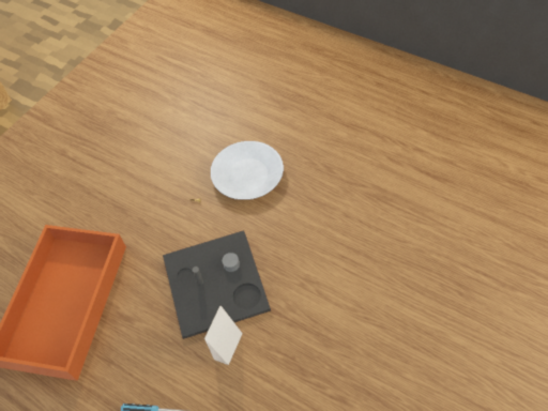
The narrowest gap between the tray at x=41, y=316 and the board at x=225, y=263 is 3.0 inches.
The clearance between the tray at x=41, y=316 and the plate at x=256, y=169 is 7.8 inches.
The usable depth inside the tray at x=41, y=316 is 1.6 inches.
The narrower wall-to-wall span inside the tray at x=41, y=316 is 5.2 inches.
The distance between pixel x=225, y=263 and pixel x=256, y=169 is 8.9 inches.
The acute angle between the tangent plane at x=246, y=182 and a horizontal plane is 0°.
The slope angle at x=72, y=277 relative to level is 0°.
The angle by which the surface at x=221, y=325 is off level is 75°.
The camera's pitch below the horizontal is 56°.
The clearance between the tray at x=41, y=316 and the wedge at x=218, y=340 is 8.4 inches.
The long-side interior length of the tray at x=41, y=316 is 9.5 inches.
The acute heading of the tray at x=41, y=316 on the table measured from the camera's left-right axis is 80°.
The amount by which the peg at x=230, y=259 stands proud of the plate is 0.7 inches.
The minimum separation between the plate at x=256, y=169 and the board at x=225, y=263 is 2.4 inches.
